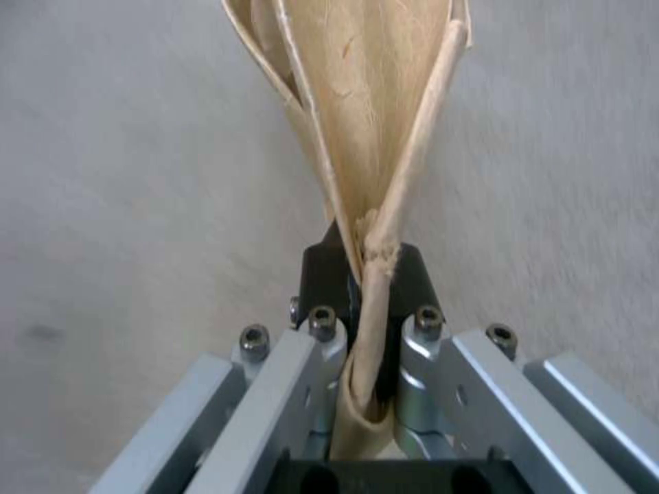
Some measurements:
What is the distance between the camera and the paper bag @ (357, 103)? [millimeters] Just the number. 128
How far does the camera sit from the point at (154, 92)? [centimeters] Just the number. 32.0
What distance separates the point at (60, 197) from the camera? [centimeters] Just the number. 28.4
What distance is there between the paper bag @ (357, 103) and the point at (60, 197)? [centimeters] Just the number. 28.7
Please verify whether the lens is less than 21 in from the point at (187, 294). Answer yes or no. yes
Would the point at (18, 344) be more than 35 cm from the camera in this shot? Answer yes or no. no
